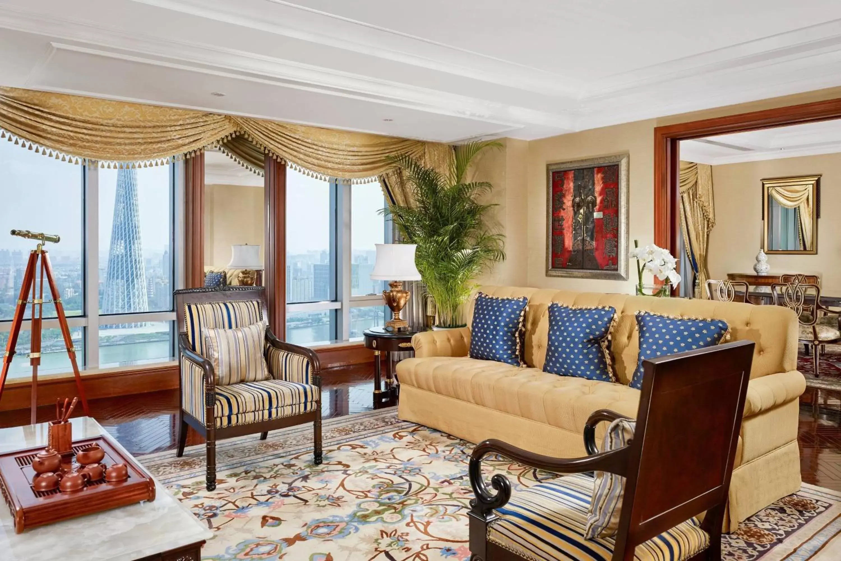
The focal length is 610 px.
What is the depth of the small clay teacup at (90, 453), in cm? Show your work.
Edges: (76, 454), (104, 454)
True size ≈ 10.4 cm
Size in pixels = 104 − 76 = 28 px
Depth = focal length × true size / size in pixels = 610 × 10.4 / 28 = 226.6 cm
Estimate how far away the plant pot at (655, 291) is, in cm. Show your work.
Edges: (635, 290), (671, 290)
True size ≈ 26.9 cm
Size in pixels = 671 − 635 = 36 px
Depth = focal length × true size / size in pixels = 610 × 26.9 / 36 = 455.8 cm
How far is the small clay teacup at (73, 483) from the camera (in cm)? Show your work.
Edges: (59, 482), (85, 482)
True size ≈ 8.6 cm
Size in pixels = 85 − 59 = 26 px
Depth = focal length × true size / size in pixels = 610 × 8.6 / 26 = 201.8 cm
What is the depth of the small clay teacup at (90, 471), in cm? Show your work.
Edges: (79, 472), (104, 472)
True size ≈ 8.6 cm
Size in pixels = 104 − 79 = 25 px
Depth = focal length × true size / size in pixels = 610 × 8.6 / 25 = 209.8 cm
